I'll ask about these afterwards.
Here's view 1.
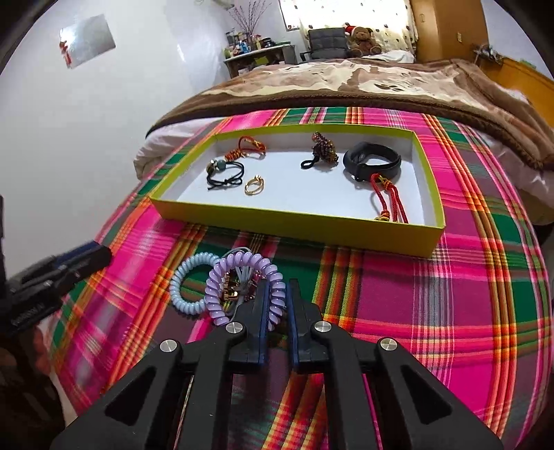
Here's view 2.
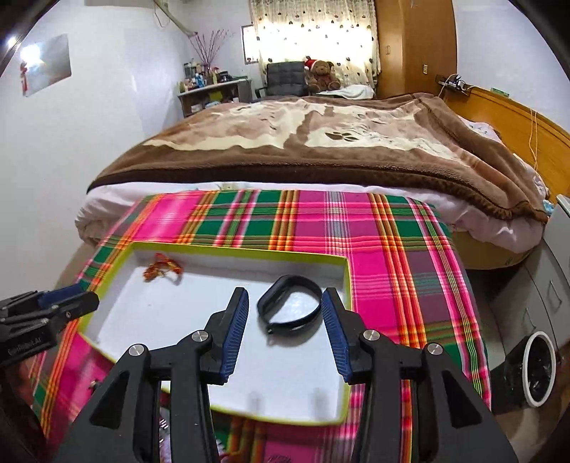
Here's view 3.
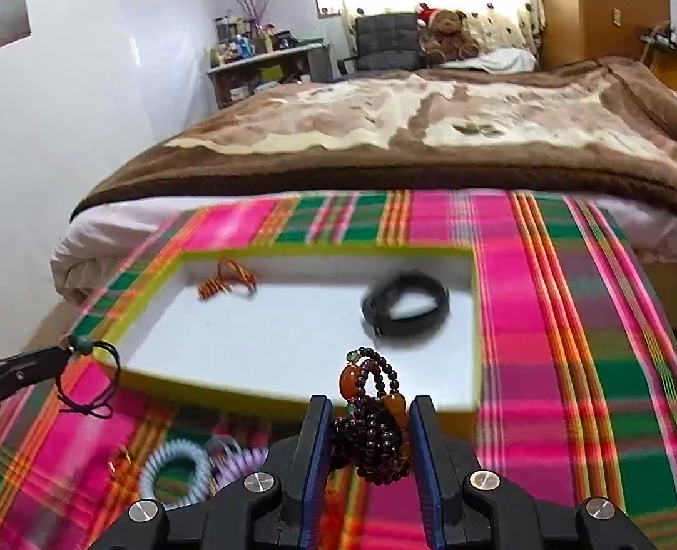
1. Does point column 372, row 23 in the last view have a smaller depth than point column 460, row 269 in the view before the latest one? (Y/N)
N.
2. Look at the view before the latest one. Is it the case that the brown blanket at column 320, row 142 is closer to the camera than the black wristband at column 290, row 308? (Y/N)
N.
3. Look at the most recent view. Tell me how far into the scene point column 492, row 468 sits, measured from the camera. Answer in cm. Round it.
Approx. 17cm.
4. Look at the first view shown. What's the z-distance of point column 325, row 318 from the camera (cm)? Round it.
Approx. 12cm.
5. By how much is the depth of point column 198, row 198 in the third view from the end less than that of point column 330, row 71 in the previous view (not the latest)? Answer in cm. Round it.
157cm.
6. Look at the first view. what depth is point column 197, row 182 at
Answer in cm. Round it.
Approx. 26cm.
